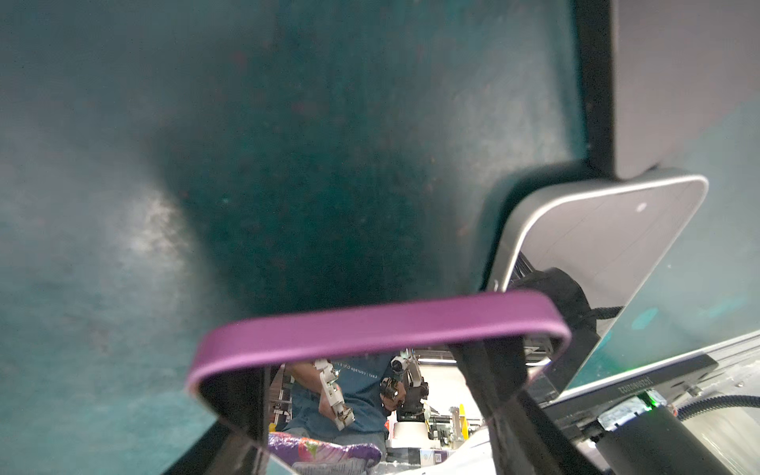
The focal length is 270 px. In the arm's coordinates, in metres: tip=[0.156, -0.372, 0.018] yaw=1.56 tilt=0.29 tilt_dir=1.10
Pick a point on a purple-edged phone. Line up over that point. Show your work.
Purple-edged phone: at (246, 347)
Going straight down, the gripper lands at: (365, 349)
Offset right in the picture ≈ -0.026 m
Offset up in the picture ≈ 0.056 m
Picture right, in the arm's axes = (cos(yaw), sin(yaw)) = (cos(1.56), sin(1.56)) = (0.011, 1.000)
Picture up, in the arm's axes = (-sin(yaw), cos(yaw)) = (-1.000, 0.011)
Move = offset right × picture right + offset up × picture up = -0.026 × (0.011, 1.000) + 0.056 × (-1.000, 0.011) = (-0.056, -0.025) m
Goal = tip + move = (0.156, -0.372) + (-0.056, -0.025) = (0.100, -0.397) m
Distance to move = √((-0.056)² + (-0.025)²) = 0.061 m
Lined up before moving (within 0.02 m)? 0.061 ≥ 0.02, so no
